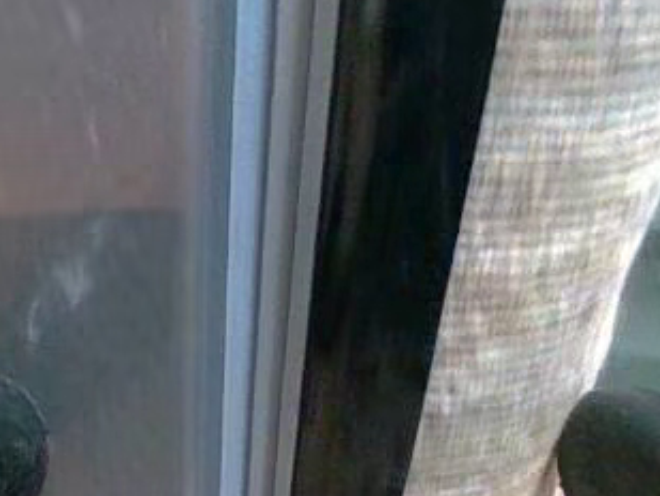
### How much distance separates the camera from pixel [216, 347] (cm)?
9.7 centimeters.

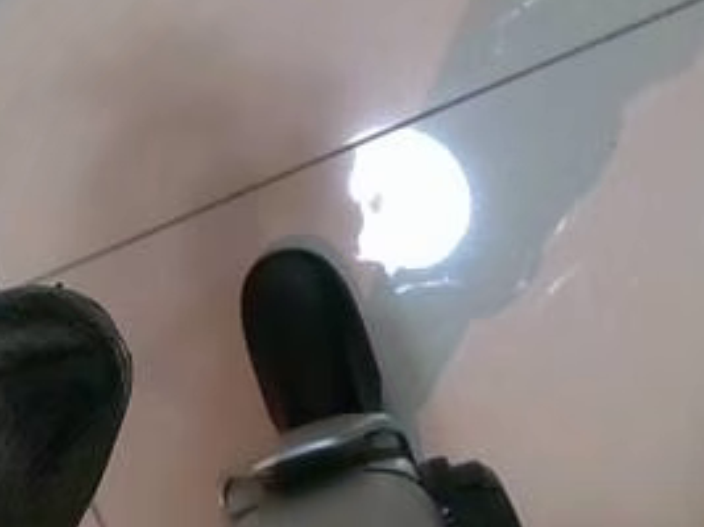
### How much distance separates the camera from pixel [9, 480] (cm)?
7.8 centimeters.

